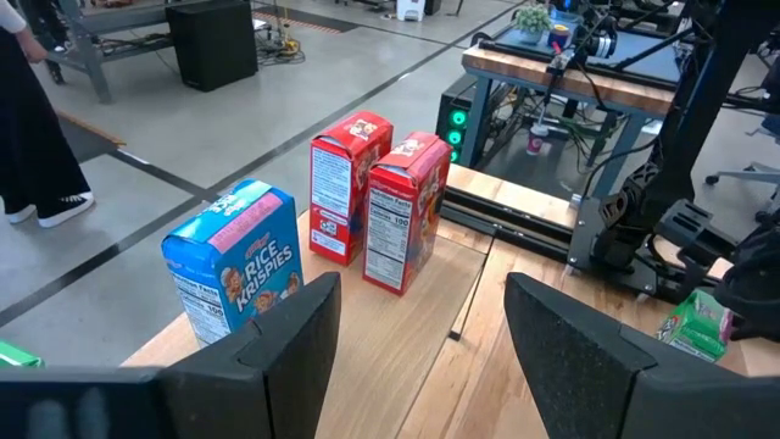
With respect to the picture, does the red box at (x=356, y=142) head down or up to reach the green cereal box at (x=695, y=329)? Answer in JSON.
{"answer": "down"}
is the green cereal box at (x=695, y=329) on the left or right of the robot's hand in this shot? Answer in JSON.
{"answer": "right"}
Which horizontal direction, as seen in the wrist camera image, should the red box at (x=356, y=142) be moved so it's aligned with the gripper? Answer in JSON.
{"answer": "right"}
